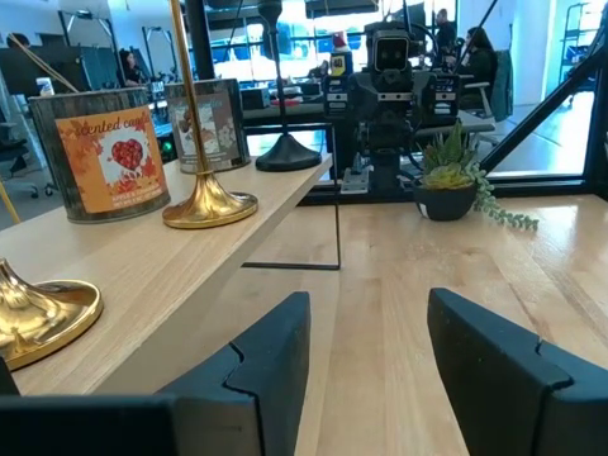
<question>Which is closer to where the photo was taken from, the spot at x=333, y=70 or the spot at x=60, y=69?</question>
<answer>The spot at x=333, y=70.</answer>
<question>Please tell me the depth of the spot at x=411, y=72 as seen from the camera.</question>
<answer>Approximately 55.4 cm.</answer>
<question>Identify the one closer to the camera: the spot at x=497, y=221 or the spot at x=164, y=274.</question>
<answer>The spot at x=164, y=274.</answer>
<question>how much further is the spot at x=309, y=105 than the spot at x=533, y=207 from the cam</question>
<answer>Approximately 45.4 cm.</answer>
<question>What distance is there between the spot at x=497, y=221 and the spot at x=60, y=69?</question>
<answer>Approximately 497.1 cm.</answer>
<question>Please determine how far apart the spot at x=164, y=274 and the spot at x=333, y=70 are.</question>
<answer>Approximately 99.0 cm.</answer>
